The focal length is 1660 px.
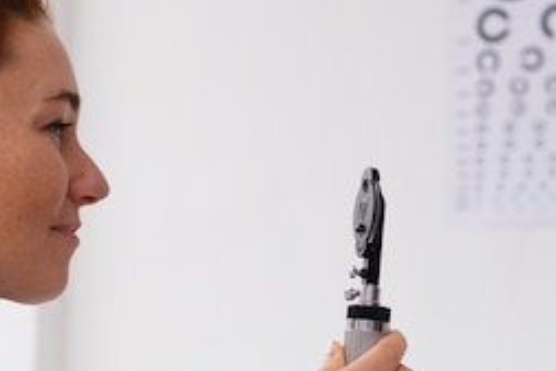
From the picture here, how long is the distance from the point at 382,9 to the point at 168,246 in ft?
1.80

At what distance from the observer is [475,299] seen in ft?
8.68

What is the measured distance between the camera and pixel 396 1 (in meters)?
2.75

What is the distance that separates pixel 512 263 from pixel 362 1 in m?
0.51

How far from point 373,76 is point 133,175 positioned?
1.55ft

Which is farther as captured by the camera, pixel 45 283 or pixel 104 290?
pixel 104 290

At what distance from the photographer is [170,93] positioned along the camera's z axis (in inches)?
114

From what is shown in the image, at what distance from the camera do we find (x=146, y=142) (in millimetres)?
2912

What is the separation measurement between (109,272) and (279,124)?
412 mm

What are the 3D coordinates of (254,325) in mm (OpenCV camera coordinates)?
(-39, 236, 2792)

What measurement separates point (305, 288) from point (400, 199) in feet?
0.72

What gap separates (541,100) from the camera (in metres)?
2.65

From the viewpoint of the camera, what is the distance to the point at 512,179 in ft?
8.67

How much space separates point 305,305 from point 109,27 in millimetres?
629

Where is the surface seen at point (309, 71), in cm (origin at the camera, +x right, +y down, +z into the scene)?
(5, -19, 280)

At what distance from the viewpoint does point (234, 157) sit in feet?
9.31

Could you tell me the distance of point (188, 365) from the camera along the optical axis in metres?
2.84

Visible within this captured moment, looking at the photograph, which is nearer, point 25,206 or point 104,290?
point 25,206

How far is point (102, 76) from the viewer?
2.96 m

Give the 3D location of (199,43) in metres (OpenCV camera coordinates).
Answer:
(-0.14, -0.25, 2.89)
